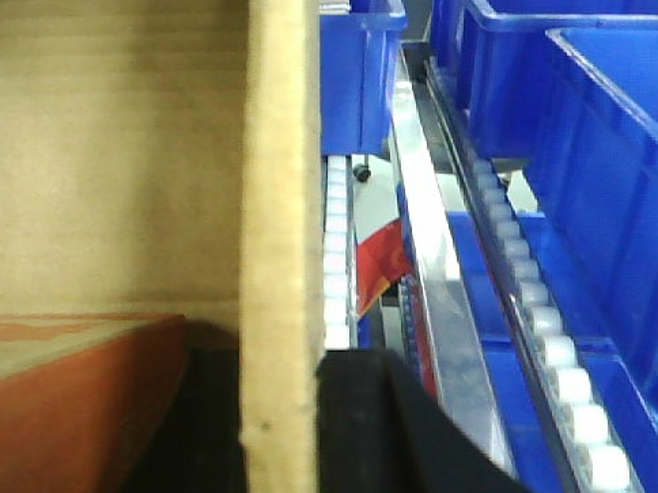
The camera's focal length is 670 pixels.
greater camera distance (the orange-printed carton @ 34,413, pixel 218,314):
Pixel 218,314.
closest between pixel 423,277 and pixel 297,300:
Pixel 297,300.
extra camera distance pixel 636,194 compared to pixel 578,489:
73 mm.
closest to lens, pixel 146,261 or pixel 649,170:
Pixel 146,261.
